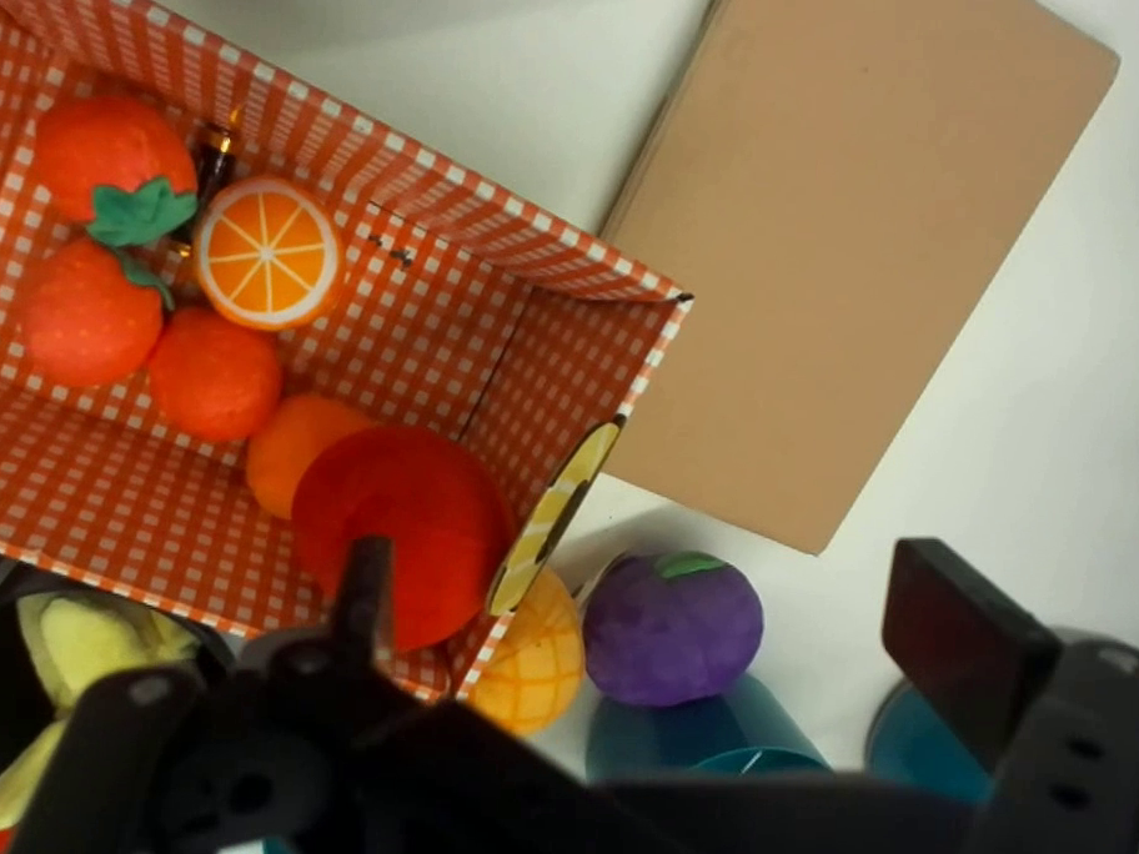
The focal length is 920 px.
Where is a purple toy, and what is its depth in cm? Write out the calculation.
Pixel: (675, 632)
Endpoints: (669, 551), (675, 706)
Size in the image = √((675 − 669)² + (706 − 551)²) = 155 px
True size ≈ 7.0 cm
Depth = focal length × true size / size in the image = 920 × 7.0 / 155 = 41.5 cm
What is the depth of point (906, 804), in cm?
9.2
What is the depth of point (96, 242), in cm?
32.9
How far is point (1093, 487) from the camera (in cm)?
48.0
